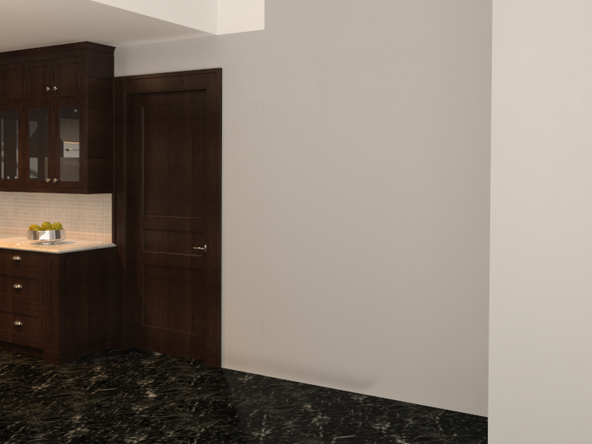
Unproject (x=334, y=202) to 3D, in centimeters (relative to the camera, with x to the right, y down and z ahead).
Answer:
(27, -14, 495)

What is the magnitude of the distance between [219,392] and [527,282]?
247 cm

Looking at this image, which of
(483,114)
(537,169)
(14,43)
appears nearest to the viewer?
(537,169)

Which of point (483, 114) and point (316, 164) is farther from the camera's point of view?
point (316, 164)

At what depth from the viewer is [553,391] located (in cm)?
326

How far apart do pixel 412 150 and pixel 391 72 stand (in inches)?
21.7

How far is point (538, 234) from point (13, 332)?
443 centimetres

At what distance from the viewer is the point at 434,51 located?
4.50 metres

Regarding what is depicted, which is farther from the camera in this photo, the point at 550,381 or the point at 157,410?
the point at 157,410

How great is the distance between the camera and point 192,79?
18.1ft

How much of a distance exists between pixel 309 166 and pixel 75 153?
2.11 metres

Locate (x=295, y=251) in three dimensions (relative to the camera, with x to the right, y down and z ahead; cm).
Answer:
(0, 22, 514)

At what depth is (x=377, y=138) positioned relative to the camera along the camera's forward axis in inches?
187

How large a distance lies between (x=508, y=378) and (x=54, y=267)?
3672mm

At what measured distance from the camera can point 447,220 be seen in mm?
4537

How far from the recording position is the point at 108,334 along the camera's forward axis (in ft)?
19.9

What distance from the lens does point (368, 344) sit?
192 inches

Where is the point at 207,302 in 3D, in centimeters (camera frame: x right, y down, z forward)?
(-70, 63, 557)

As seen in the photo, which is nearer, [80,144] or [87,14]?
[87,14]

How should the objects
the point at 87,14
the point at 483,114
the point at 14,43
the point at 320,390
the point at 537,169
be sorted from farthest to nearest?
the point at 14,43, the point at 320,390, the point at 87,14, the point at 483,114, the point at 537,169

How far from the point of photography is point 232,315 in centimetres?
547

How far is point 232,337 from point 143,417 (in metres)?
1.18

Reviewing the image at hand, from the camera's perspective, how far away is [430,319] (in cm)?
464
